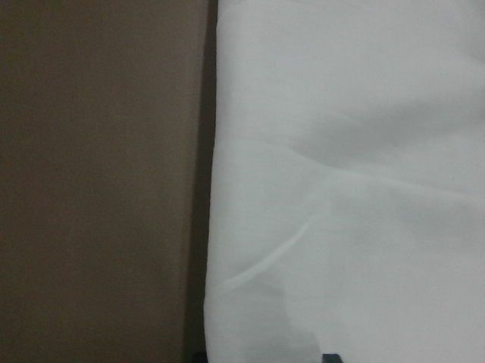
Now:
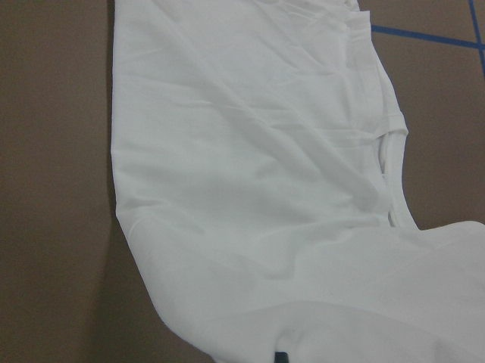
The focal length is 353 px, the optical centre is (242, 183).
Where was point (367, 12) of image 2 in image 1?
out of view
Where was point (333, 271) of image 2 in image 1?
out of view
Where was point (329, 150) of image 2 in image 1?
out of view
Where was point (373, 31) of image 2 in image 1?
out of view
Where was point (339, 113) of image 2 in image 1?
out of view
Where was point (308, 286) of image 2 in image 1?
out of view
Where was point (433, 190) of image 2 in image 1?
out of view
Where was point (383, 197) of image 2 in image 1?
out of view
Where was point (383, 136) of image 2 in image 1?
out of view
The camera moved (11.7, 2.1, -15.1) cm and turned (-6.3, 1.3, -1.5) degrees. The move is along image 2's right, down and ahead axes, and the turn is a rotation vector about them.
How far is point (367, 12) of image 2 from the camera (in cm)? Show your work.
Same point in image 1: out of view, so can't triangulate
Depth ~ 46.4 cm
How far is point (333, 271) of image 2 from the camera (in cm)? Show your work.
Same point in image 1: out of view, so can't triangulate
Depth ~ 36.7 cm
